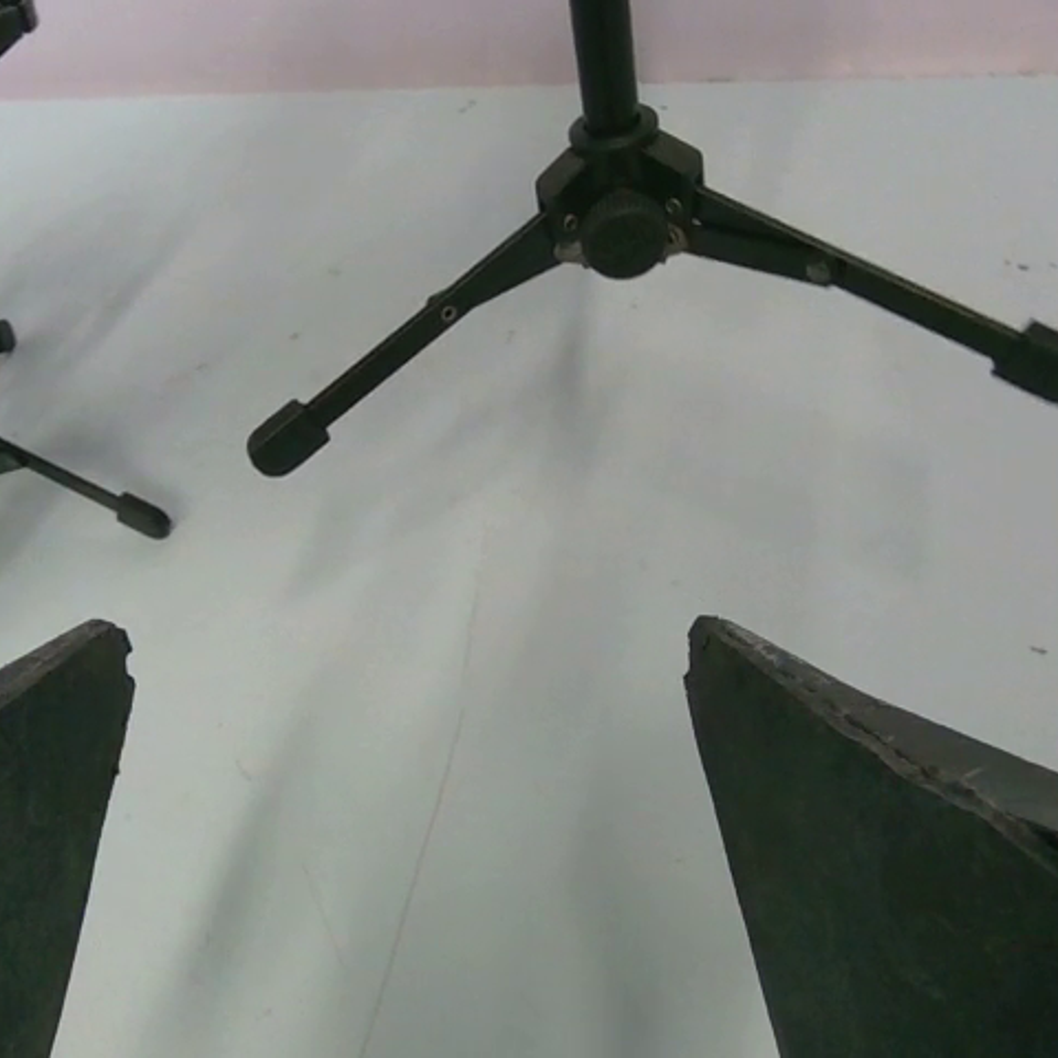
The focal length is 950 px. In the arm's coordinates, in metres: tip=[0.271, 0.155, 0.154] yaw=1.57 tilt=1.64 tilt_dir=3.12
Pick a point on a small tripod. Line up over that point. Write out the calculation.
Small tripod: at (633, 210)
Spot straight below the gripper: (536, 961)
Offset right in the image ≈ 0.056 m
Offset up in the image ≈ 0.140 m
Image right, in the arm's axes = (cos(yaw), sin(yaw)) = (cos(1.57), sin(1.57)) = (0.001, 1.000)
Image up, in the arm's axes = (-sin(yaw), cos(yaw)) = (-1.000, 0.001)
Move = offset right * image right + offset up * image up = 0.056 * (0.001, 1.000) + 0.140 * (-1.000, 0.001) = (-0.140, 0.056) m
Goal = tip + move = (0.271, 0.155) + (-0.140, 0.056) = (0.131, 0.211) m
Length of the move = sqrt((-0.140)^2 + 0.056^2) = 0.151 m
Lined up to begin with (within 0.02 m)? 0.151 >= 0.02, so no
